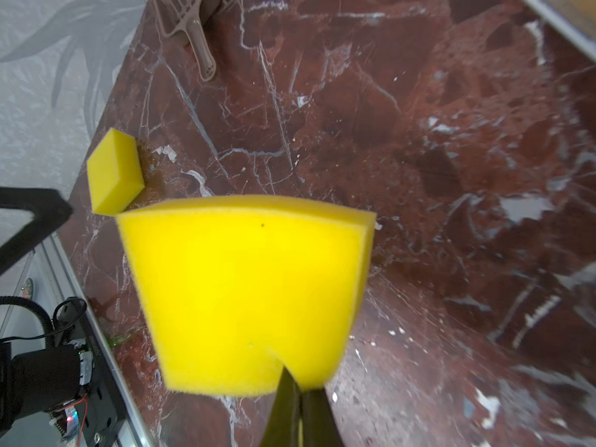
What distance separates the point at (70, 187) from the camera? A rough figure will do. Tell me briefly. It's 49 cm away.
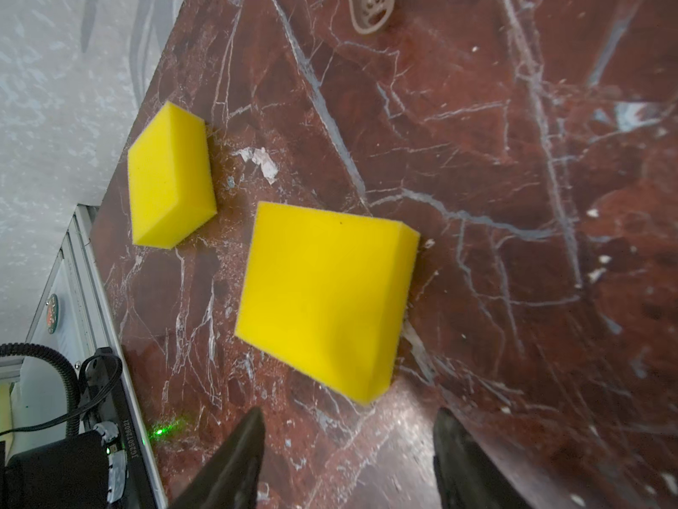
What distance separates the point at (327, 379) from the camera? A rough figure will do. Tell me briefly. It's 12 cm away.
